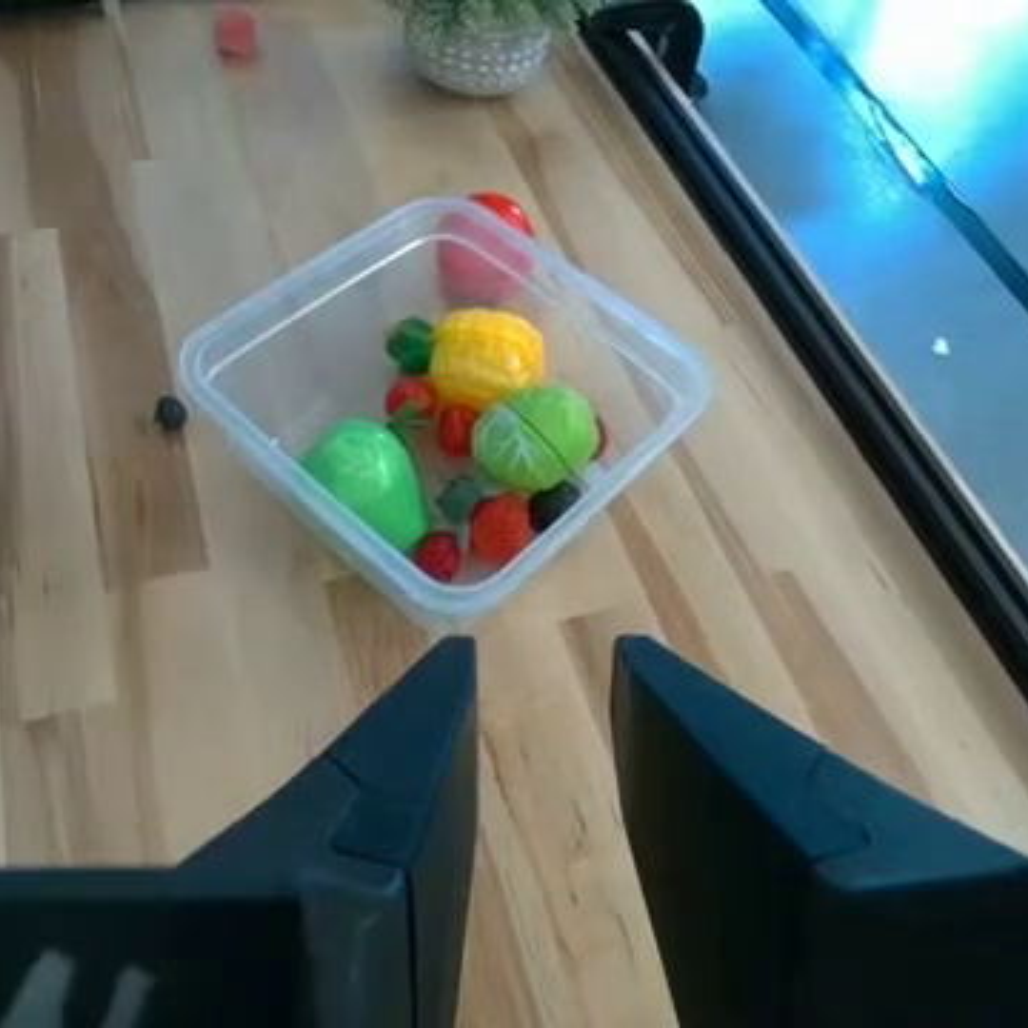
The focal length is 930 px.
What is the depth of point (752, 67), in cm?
245.7
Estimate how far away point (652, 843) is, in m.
0.09
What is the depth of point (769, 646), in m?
0.41
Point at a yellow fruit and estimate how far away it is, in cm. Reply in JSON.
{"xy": [486, 341], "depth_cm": 41.5}
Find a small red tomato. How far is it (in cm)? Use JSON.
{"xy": [455, 418], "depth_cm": 41.8}
